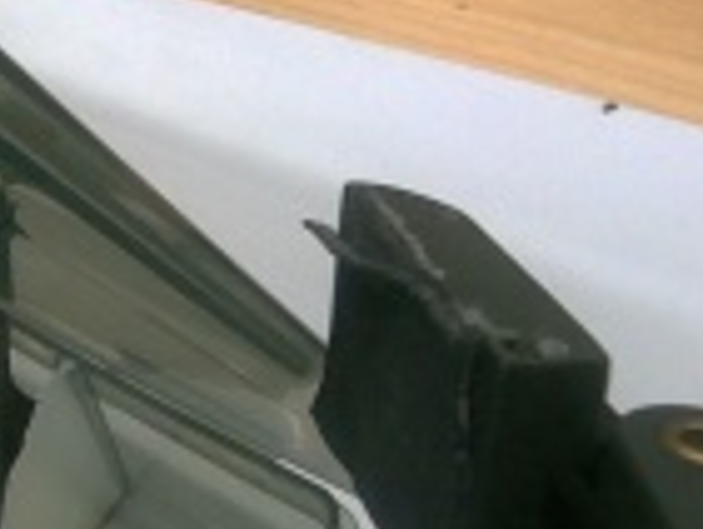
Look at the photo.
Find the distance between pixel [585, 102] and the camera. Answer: 25.3 cm
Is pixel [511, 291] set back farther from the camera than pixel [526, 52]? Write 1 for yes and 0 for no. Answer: 0
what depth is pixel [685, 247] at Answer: 22.6 cm
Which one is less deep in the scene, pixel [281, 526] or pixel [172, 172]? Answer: Pixel [281, 526]
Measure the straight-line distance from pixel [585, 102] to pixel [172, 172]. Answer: 9.1 cm
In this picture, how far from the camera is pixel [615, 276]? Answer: 22.2 cm
